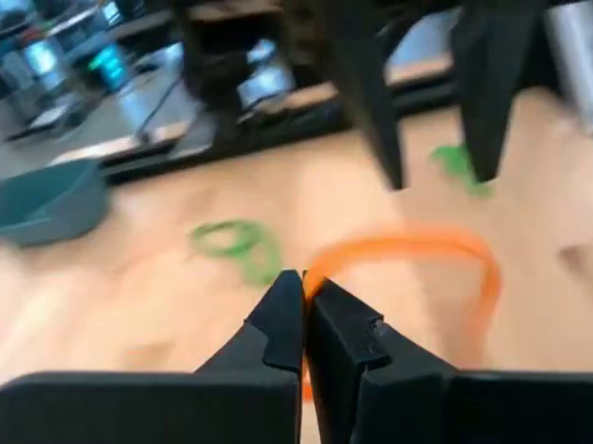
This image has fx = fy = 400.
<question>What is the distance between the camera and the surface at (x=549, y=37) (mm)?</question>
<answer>427</answer>
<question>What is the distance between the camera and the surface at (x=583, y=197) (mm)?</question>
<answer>320</answer>
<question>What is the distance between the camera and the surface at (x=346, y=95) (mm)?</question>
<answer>152</answer>
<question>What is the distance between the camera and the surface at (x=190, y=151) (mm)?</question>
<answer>538</answer>
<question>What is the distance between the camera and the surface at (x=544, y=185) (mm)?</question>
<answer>342</answer>
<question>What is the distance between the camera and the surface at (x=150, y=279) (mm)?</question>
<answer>376</answer>
